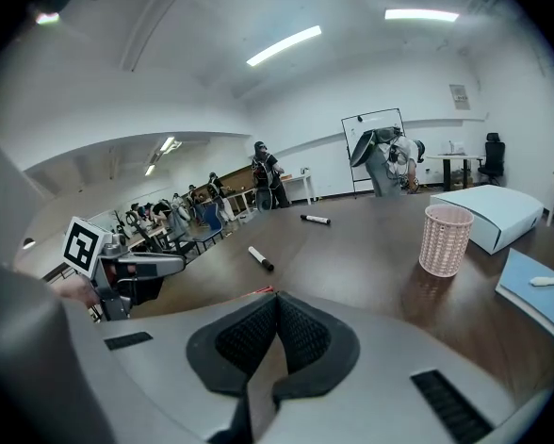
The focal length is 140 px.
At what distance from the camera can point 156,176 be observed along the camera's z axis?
4.447 metres

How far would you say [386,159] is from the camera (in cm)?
116.6

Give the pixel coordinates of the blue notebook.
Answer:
(545, 312)

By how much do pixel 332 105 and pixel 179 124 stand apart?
3.016 meters

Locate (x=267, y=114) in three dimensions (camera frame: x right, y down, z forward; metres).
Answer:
(-0.260, -2.736, 3.115)

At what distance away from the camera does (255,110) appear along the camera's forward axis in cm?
318.5

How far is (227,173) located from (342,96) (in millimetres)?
3733

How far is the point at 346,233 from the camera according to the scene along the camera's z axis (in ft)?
1.242

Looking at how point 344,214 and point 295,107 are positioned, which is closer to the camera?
point 344,214

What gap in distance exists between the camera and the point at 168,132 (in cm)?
176.1

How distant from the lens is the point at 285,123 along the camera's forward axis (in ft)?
9.967

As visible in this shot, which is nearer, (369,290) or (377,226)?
(369,290)

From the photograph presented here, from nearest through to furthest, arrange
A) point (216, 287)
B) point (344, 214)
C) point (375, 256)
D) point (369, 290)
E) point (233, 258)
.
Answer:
point (369, 290)
point (375, 256)
point (216, 287)
point (233, 258)
point (344, 214)

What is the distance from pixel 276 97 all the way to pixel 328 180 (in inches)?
95.60

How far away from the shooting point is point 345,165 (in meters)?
2.884

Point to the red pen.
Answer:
(260,290)

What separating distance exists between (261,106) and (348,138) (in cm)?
232.1

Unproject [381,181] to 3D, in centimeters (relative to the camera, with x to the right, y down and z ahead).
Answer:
(110.8, -43.2, 128.2)

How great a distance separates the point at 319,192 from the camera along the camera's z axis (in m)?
3.454
